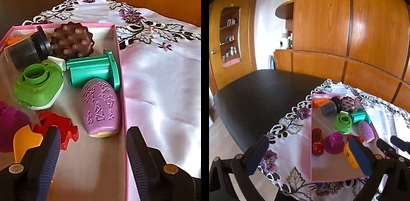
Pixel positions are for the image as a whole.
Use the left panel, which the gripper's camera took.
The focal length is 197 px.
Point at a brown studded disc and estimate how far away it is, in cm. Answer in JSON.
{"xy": [73, 41], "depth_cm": 26.5}
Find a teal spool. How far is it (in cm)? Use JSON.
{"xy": [96, 72], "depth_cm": 23.5}
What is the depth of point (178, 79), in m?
0.27
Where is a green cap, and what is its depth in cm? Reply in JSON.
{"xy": [36, 86], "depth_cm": 20.8}
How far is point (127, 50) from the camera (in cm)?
32.1
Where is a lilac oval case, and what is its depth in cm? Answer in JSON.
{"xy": [100, 108], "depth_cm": 19.6}
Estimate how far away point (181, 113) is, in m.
0.23
